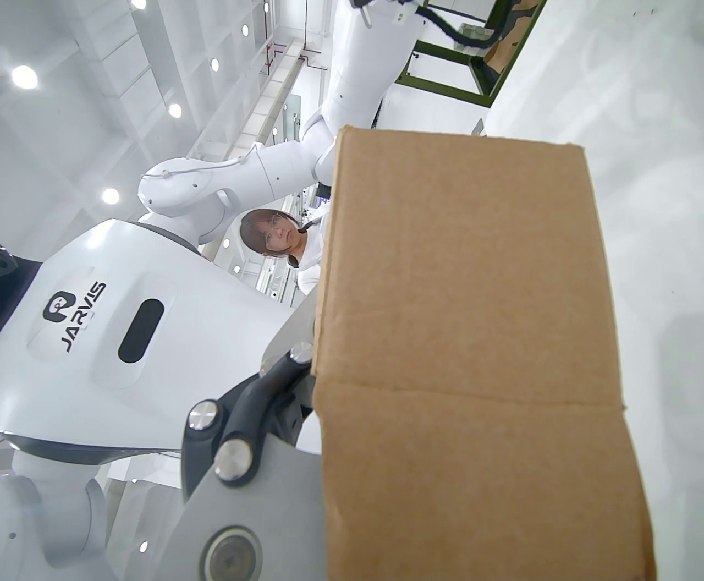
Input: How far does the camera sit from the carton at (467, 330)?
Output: 6 centimeters.
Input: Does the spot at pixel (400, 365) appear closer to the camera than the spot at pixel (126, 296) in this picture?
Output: Yes.
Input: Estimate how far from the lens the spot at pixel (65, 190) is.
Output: 294 centimeters.
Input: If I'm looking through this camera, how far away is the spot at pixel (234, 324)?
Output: 33 centimeters.
